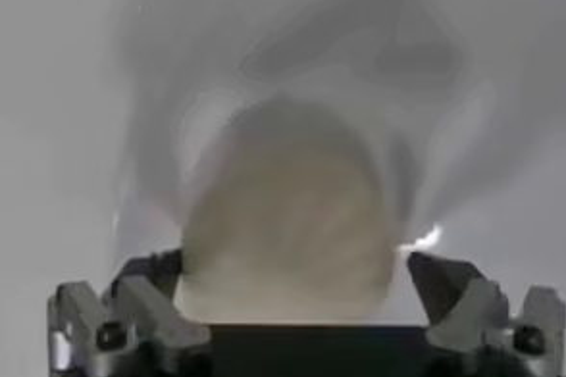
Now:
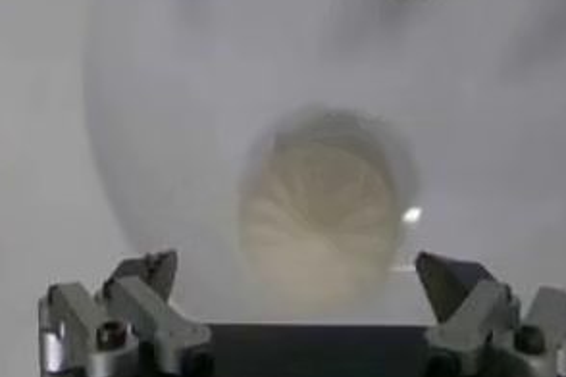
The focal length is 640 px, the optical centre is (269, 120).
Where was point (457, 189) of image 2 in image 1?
out of view
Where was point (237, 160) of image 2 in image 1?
out of view
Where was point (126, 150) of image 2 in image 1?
out of view
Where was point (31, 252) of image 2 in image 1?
out of view
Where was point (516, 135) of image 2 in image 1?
out of view
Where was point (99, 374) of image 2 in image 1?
on the gripper
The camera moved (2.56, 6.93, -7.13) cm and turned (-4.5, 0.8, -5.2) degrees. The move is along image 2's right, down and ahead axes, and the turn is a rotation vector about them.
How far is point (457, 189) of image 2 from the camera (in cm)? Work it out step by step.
In image 1: out of view, so can't triangulate
Depth: about 32.6 cm
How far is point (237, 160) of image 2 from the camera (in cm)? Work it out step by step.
In image 1: out of view, so can't triangulate
Depth: about 33.4 cm
